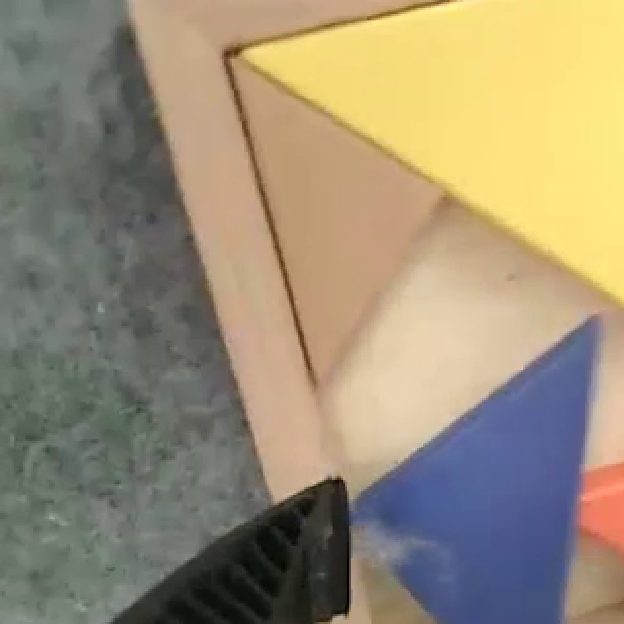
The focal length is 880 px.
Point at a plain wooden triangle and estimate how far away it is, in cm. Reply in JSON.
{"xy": [348, 209], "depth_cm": 12.5}
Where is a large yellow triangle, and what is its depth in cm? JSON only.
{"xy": [585, 106], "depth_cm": 12.7}
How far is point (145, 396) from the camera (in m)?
0.134
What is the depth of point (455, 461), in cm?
12.9
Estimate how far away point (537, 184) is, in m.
0.128
